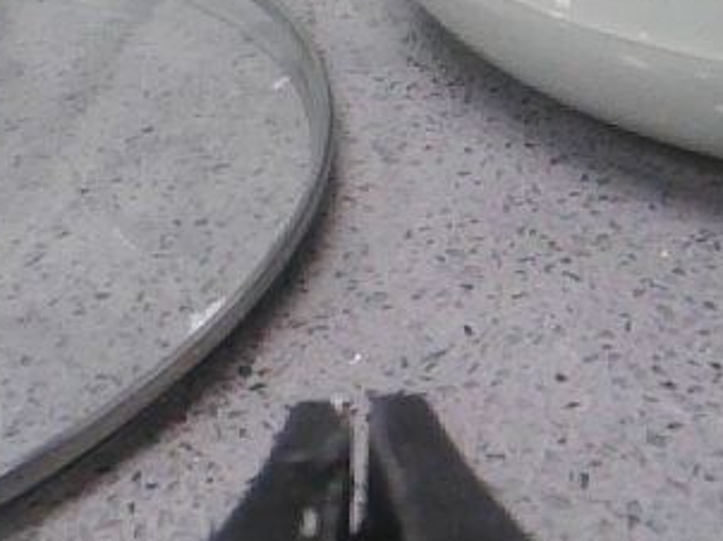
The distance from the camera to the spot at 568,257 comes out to 22.1 centimeters.
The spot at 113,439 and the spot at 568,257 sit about 8.9 centimeters from each other.
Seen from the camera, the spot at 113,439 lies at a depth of 19.2 centimeters.
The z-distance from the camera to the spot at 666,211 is 22.9 centimeters.
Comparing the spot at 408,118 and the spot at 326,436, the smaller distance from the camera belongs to the spot at 326,436.
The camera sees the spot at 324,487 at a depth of 9.3 centimeters.
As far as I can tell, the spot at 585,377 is 19.5 centimeters from the camera.
